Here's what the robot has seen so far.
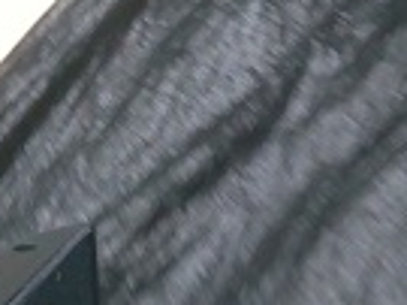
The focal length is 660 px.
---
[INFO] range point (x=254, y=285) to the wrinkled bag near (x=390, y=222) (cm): 4.1
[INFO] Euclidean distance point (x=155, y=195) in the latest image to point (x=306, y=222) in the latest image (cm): 4.2
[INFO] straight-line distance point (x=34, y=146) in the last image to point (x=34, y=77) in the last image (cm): 2.1
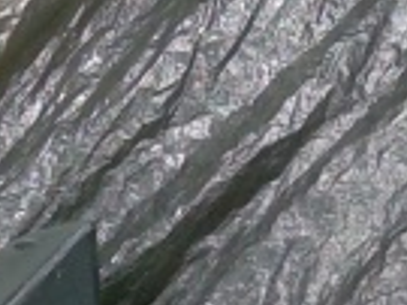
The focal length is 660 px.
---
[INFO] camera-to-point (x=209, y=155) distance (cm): 12.2
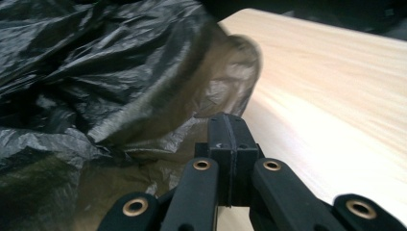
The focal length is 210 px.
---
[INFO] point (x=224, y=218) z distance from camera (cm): 23.9
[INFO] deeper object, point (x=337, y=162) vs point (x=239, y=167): point (x=337, y=162)
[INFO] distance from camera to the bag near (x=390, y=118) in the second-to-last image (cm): 12.0
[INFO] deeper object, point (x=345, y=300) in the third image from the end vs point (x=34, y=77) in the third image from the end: point (x=34, y=77) in the third image from the end
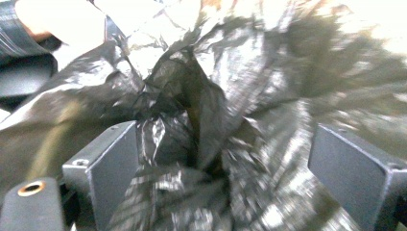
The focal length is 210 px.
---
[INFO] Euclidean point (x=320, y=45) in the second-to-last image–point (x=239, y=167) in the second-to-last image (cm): 41.8
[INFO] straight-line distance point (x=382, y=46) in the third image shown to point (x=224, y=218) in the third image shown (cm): 38.0
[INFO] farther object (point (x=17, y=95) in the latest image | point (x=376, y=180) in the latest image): point (x=17, y=95) in the latest image
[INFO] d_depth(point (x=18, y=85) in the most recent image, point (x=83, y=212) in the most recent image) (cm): 26.1
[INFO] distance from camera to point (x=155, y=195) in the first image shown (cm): 18.2
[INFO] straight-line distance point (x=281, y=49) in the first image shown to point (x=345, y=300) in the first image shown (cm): 7.8
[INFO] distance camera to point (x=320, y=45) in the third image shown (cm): 40.3
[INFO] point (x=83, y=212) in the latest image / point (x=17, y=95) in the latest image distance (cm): 36.4
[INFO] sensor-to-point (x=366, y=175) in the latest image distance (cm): 6.8
